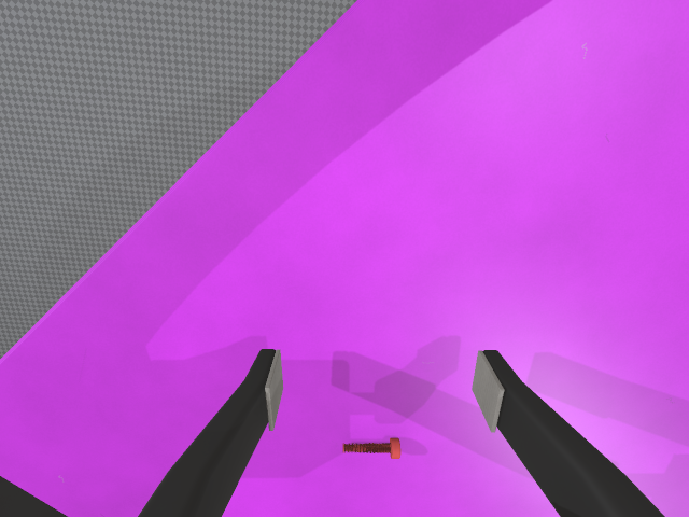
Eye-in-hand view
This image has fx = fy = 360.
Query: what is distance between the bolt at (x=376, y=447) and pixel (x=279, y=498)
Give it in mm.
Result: 69 millimetres.
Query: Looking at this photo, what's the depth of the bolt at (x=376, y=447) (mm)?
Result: 181 millimetres.
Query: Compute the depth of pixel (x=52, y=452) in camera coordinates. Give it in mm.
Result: 188 millimetres.
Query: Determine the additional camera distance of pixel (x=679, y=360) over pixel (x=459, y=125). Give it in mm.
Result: 38 millimetres.
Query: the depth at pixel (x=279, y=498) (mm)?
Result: 201 millimetres.
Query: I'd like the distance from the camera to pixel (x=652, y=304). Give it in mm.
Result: 161 millimetres.
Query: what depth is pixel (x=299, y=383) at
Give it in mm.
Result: 174 millimetres.
